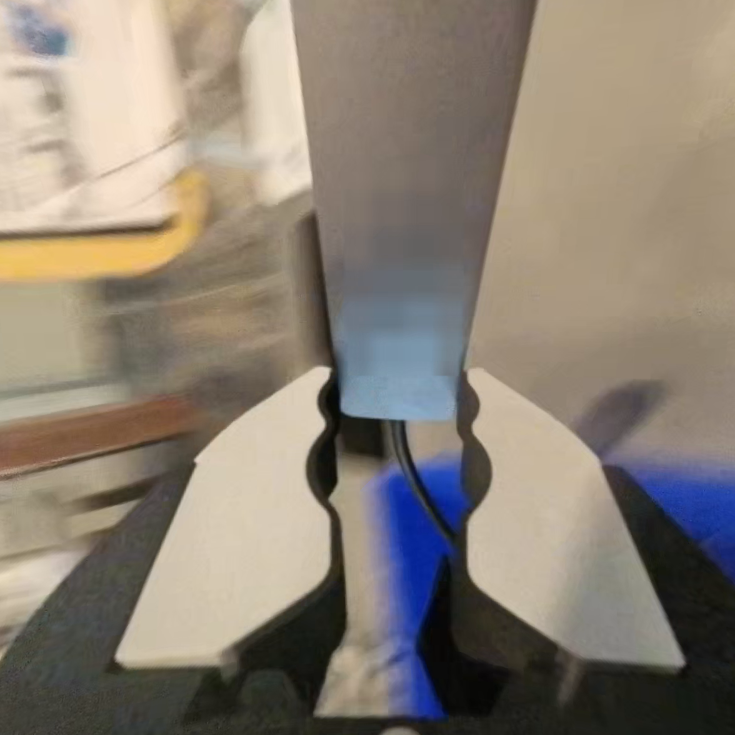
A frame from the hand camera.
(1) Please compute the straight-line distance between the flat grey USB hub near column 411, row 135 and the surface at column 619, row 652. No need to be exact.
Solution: 3 in
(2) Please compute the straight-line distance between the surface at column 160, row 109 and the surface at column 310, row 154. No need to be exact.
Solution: 12 in
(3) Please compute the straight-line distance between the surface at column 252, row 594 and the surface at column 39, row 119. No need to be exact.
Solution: 14 in
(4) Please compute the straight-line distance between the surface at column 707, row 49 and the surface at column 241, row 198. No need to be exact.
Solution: 71 in
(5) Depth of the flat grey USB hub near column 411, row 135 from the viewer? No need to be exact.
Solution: 3 in
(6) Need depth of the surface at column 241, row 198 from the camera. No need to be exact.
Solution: 74 in
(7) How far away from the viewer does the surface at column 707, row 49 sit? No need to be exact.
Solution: 10 in
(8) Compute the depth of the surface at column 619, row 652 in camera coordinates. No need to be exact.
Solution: 2 in
